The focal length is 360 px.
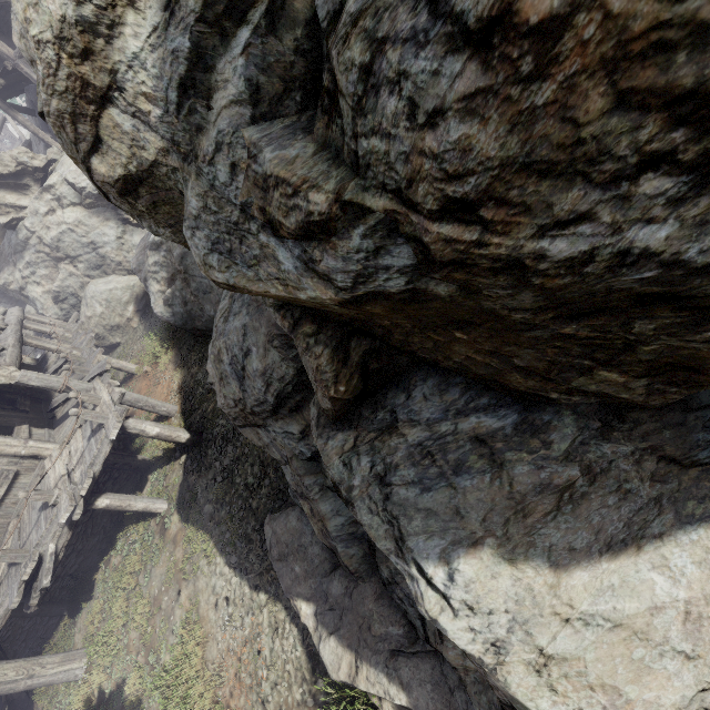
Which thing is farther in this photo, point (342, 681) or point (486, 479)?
point (342, 681)

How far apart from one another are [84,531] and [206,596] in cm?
605

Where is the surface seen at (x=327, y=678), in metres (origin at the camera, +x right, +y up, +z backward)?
(-0.44, -5.21, -5.71)

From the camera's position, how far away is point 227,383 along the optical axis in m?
6.05

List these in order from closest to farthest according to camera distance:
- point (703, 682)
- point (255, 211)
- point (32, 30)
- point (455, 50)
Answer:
point (455, 50) < point (255, 211) < point (32, 30) < point (703, 682)

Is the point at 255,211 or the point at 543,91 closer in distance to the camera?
the point at 543,91

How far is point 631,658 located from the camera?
86.9 inches

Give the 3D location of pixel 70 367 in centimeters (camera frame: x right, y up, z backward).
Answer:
(-926, -41, -1155)

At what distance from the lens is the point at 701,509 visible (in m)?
2.28

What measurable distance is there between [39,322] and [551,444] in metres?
23.3

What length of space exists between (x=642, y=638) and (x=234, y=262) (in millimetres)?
3369

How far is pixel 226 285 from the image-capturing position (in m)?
2.24

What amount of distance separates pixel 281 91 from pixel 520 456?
2656 mm

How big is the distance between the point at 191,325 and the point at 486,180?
13.3 m

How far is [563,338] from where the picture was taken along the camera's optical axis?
5.68 ft

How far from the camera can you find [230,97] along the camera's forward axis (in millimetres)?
1593

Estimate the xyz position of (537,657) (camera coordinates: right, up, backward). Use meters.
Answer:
(1.21, -2.01, -2.36)

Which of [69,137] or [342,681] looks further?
[342,681]

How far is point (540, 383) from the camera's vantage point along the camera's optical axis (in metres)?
2.29

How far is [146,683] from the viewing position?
8359 mm

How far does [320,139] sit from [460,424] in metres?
2.23

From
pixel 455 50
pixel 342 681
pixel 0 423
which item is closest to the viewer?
pixel 455 50

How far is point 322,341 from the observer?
3088mm
